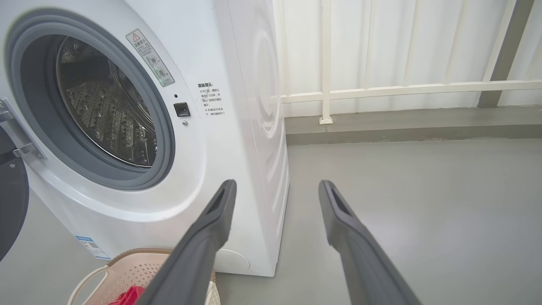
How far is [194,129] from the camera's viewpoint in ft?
1.154

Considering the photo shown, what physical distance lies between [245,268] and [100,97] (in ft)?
2.270

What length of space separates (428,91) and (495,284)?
984mm

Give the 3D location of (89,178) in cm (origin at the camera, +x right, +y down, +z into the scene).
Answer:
(-41.3, 2.5, 46.7)

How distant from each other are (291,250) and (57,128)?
66.0 cm

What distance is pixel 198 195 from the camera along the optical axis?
0.408 metres

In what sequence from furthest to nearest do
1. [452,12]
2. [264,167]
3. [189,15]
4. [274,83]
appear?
[452,12] > [274,83] > [264,167] > [189,15]

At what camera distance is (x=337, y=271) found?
553 millimetres

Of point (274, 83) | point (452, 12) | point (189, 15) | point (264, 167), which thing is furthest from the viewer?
point (452, 12)

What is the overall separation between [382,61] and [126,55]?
1.201m

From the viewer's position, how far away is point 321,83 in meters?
1.205

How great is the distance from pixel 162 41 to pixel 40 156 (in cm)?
45.0

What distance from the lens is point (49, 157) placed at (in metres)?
0.456

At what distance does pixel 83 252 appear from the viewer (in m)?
0.723

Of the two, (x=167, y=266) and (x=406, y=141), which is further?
(x=406, y=141)

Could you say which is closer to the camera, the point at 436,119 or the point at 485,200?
the point at 485,200

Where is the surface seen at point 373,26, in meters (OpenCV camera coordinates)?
(0.516, -0.698, 1.005)

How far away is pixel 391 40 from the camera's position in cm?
103.0

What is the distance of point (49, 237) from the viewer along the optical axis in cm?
81.7

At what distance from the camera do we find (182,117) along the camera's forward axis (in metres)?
0.345

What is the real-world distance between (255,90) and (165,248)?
455mm

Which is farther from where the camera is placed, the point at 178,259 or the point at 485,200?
the point at 485,200

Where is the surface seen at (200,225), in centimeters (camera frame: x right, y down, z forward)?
(-2.6, 2.2, 7.8)
